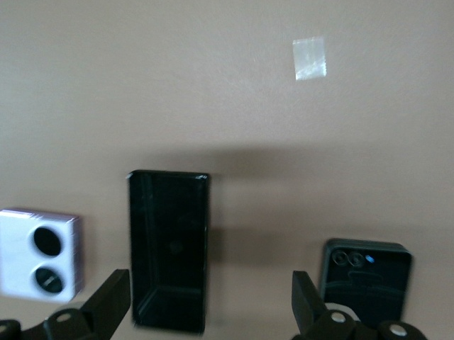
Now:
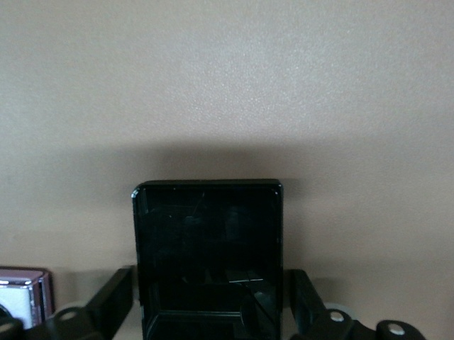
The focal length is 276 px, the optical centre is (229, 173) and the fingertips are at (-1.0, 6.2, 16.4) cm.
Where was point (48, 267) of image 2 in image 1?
[80, 214]
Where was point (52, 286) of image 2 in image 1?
[82, 225]
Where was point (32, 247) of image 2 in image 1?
[72, 202]
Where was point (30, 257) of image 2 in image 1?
[70, 208]
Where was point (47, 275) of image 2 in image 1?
[79, 219]
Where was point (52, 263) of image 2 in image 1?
[82, 212]
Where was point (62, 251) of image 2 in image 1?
[88, 205]
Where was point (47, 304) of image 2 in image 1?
[79, 234]
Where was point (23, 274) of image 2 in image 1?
[66, 216]
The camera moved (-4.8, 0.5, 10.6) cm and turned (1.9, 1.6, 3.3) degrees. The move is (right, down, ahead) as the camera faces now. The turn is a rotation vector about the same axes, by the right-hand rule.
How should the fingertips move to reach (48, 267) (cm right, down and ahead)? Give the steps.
Same point in image 1: (80, 214)
Lens distortion: small
With the camera's turn undone = (80, 214) rotated by (-1.9, -1.6, -3.3) degrees = (72, 233)
Disparity in y = 233 - 267 = -34 px
Pixels from centre = 233 - 173 = 60 px
Depth = (focal length · move down - pixels from centre · move ahead) / disparity = (276 · 0.5 - 60 · 10.6) / (-34) = (138 - 636) / (-34) = -498 / (-34) = 14.6 cm
Right of the camera ≈ -9.7 cm
Down from the camera ≈ 5.1 cm
Offset = (right, down, depth) - fingertips = (-9.7, 5.1, 14.6) - (-1.0, 6.2, 16.4) = (-8.7, -1.1, -1.8) cm
Between the fingers? no
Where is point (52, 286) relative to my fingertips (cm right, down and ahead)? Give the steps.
Same point in image 1: (82, 225)
Lens distortion: small
With the camera's turn undone = (82, 225) rotated by (-1.9, -1.6, -3.3) degrees = (74, 244)
Disparity in y = 244 - 286 = -42 px
Pixels from centre = 244 - 173 = 71 px
Depth = (focal length · move down - pixels from centre · move ahead) / disparity = (276 · 0.5 - 71 · 10.6) / (-42) = (138 - 752.6) / (-42) = -614.6 / (-42) = 14.6 cm
Right of the camera ≈ -9.5 cm
Down from the camera ≈ 6.1 cm
Offset = (right, down, depth) - fingertips = (-9.5, 6.1, 14.6) - (-1.0, 6.2, 16.4) = (-8.5, -0.1, -1.8) cm
Between the fingers? no
